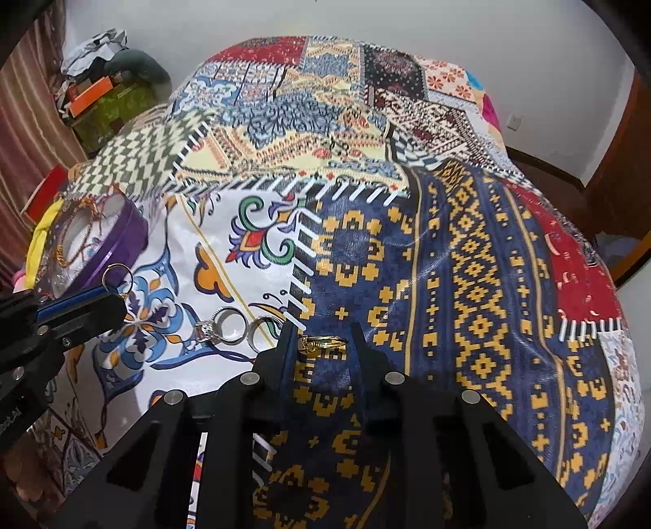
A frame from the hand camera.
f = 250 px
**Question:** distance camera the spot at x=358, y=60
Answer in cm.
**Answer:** 41.0 cm.

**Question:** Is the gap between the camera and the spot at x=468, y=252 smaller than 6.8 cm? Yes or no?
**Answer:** No.

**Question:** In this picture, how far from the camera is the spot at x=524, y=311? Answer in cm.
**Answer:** 8.3 cm.

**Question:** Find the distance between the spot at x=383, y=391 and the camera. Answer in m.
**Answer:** 0.072 m.

